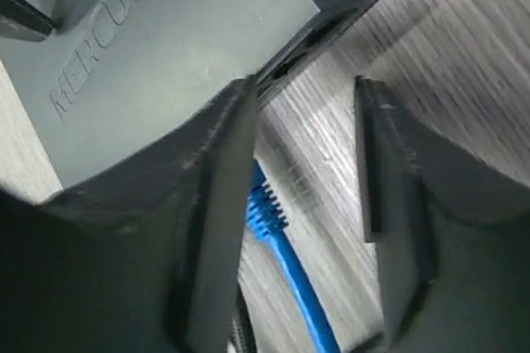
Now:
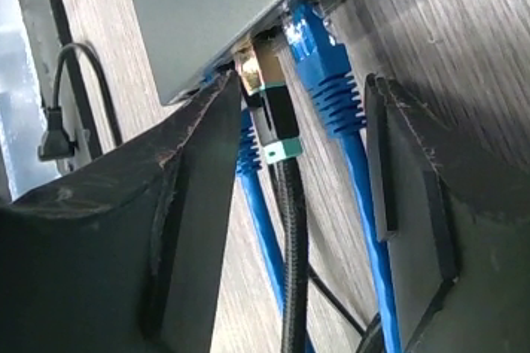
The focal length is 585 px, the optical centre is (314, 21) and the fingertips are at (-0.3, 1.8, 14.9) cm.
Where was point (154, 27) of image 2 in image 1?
[68, 164]
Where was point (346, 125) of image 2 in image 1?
[271, 225]
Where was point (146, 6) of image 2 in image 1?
[58, 149]
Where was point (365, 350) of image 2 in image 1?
out of view
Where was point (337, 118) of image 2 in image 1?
[263, 223]
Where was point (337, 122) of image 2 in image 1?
[264, 227]
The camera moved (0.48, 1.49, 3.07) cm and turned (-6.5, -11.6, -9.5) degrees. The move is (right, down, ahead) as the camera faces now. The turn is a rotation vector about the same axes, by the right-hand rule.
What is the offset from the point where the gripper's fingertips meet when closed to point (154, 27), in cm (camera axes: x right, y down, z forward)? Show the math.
Same point in image 1: (68, 164)
Lens distortion: small
Corrected for the turn = (68, 164) rotated by (6.5, 11.6, 9.5) degrees = (188, 59)
Shift in x = 188 - 154 = 34 px
Pixels from centre = 188 - 314 = -126 px
Depth = (focal length * move right - pixels from centre * move ahead) / shift = (585 * 0.48 - (-126) * 3.07) / 34 = (280.8 - (-386.82)) / 34 = 667.62 / 34 = 19.6 cm
Right of the camera = (x - centre x) * depth / focal length = (154 - 314) * 19.6 / 585 = -5.4 cm
Down from the camera = (y - centre y) * depth / focal length = (27 - 21) * 19.6 / 585 = 0.2 cm
Offset = (right, down, depth) - fingertips = (-5.4, 0.2, 19.6) - (-0.3, 1.8, 14.9) = (-5.1, -1.6, 4.7) cm
Would closing now pinch that exact spot? no
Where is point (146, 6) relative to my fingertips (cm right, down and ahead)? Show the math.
Same point in image 1: (58, 149)
Lens distortion: small
Corrected for the turn = (58, 149) rotated by (6.5, 11.6, 9.5) degrees = (181, 44)
Shift in y = 44 - 6 = 38 px
Pixels from centre = 44 - 21 = 23 px
Depth = (focal length * move down - pixels from centre * move ahead) / shift = (585 * 1.49 - 23 * 3.07) / 38 = (871.65 - 70.61) / 38 = 801.04 / 38 = 21.1 cm
Right of the camera = (x - centre x) * depth / focal length = (146 - 314) * 21.1 / 585 = -6.1 cm
Down from the camera = (y - centre y) * depth / focal length = (6 - 21) * 21.1 / 585 = -0.5 cm
Offset = (right, down, depth) - fingertips = (-6.1, -0.5, 21.1) - (-0.3, 1.8, 14.9) = (-5.8, -2.3, 6.2) cm
Would closing now pinch that exact spot? no
